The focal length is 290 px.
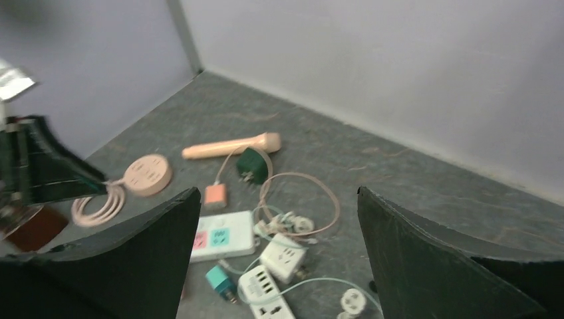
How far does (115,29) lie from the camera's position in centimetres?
74.7

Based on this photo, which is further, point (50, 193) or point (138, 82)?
point (138, 82)

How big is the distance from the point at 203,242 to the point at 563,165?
66.5cm

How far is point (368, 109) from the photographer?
2.275ft

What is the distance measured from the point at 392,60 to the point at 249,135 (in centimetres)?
37.3

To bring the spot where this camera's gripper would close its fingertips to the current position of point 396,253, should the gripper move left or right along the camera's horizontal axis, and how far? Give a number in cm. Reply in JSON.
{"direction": "right", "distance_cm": 4.2}

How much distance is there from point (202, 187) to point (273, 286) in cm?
28.7

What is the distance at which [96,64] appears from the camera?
741 millimetres

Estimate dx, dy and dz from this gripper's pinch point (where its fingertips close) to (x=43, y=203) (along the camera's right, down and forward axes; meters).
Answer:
(-0.293, 0.036, 0.204)

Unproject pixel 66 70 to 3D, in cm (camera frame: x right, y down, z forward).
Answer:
(-52.2, -21.9, 69.2)

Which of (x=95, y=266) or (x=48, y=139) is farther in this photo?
(x=48, y=139)

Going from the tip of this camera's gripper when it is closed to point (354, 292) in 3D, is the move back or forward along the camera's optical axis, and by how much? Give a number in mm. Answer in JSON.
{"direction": "forward", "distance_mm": 279}

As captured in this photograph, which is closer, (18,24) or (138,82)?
(18,24)

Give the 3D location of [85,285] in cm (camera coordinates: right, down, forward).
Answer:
(-4.3, 2.8, 6.3)

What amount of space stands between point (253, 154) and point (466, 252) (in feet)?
1.827

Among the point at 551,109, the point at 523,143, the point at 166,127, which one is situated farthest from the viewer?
the point at 166,127

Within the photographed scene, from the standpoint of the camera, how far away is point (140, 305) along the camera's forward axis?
0.289 feet

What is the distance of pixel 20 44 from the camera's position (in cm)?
60.9

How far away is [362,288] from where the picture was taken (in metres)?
0.476

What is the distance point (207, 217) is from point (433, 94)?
50.9 cm

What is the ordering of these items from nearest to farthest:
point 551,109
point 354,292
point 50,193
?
point 50,193 < point 354,292 < point 551,109

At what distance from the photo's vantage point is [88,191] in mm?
373

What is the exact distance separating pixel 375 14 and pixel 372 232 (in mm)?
531

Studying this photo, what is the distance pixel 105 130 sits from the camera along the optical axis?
82.7cm

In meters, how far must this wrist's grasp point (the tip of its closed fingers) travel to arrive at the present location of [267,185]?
0.482

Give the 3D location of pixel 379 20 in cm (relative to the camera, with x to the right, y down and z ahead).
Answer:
(18.7, -26.6, 54.1)

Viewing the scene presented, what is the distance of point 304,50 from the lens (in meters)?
0.691
